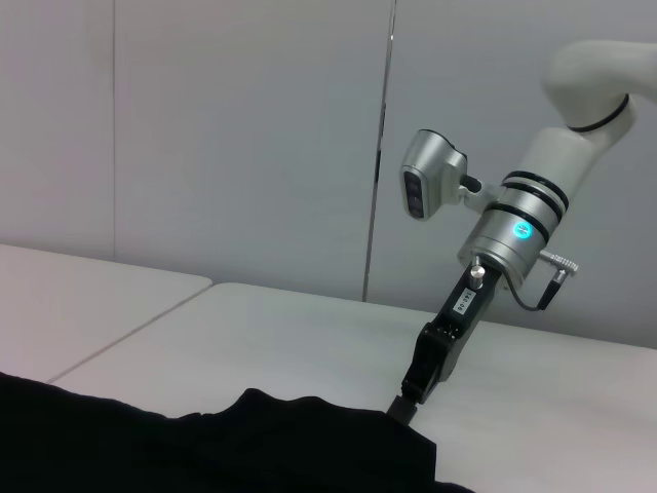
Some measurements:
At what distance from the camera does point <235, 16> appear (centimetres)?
80.7 centimetres
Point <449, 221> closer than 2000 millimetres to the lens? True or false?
True
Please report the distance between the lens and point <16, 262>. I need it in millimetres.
887 millimetres
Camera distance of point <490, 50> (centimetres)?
75.3 centimetres
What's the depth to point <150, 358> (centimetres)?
61.3 centimetres
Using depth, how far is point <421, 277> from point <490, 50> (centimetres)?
29.8 centimetres
